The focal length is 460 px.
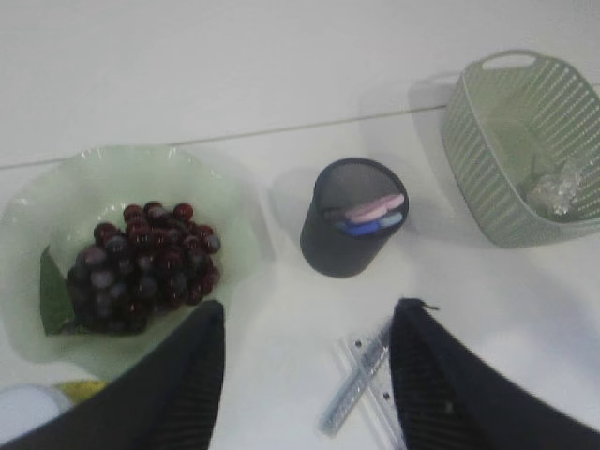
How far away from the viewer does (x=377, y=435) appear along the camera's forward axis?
40.1 centimetres

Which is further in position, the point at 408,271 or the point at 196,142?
the point at 196,142

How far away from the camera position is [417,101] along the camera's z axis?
0.592 m

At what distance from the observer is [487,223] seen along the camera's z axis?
0.488m

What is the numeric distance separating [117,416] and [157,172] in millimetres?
409

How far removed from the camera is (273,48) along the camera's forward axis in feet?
1.985

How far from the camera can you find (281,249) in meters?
0.473

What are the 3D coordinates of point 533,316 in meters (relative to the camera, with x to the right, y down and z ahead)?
(0.237, 0.108, 0.472)

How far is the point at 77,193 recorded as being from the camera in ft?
1.432

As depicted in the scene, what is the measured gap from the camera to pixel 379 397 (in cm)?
41.6

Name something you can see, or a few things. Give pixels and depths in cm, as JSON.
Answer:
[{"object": "crumpled plastic sheet", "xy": [562, 186], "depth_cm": 50.5}]

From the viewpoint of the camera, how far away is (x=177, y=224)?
17.01 inches

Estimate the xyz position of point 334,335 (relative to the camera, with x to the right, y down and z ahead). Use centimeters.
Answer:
(3.2, 11.9, 43.7)

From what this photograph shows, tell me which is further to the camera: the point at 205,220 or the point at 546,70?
the point at 546,70

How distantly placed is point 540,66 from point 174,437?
0.579 metres

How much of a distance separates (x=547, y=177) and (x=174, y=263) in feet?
1.359

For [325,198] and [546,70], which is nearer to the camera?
[325,198]

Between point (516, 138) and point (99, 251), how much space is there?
0.495 m
